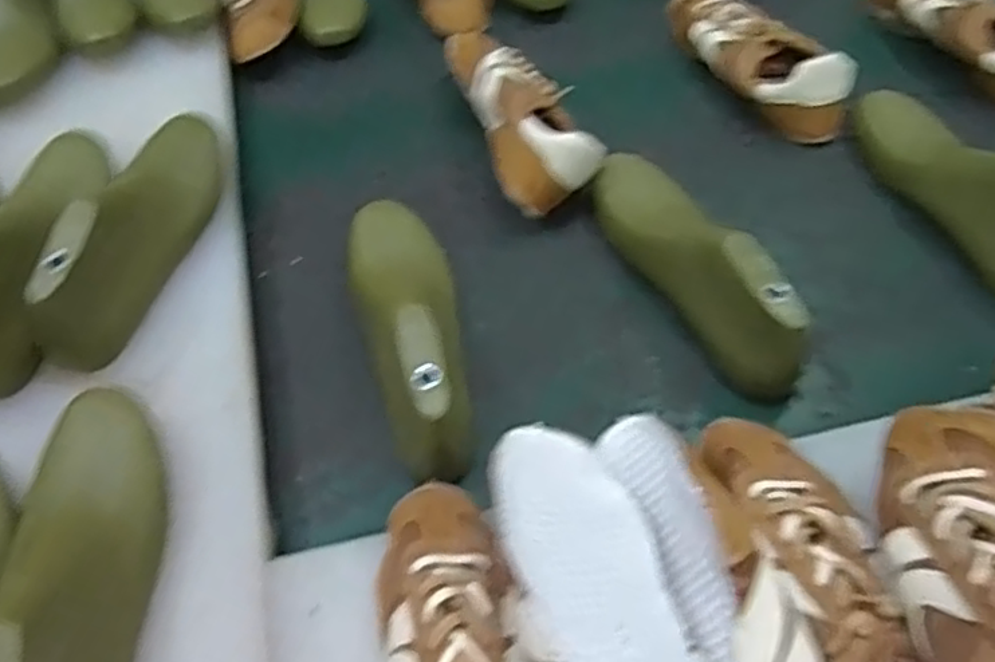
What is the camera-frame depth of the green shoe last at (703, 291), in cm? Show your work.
Edge pixels: (610, 154), (799, 378)
Actual size across the view ≈ 22.6 cm
Apparent size = sqrt((799 - 610)^2 + (378 - 154)^2) = 293 px
Focal length ≈ 810 px
Depth = focal length * actual size / apparent size = 810 * 22.6 / 293 = 62.5 cm
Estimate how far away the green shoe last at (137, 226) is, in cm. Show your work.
Edge pixels: (203, 117), (44, 353)
Actual size across the view ≈ 21.8 cm
Apparent size = sqrt((203 - 44)^2 + (353 - 117)^2) = 285 px
Depth = focal length * actual size / apparent size = 810 * 21.8 / 285 = 62.0 cm
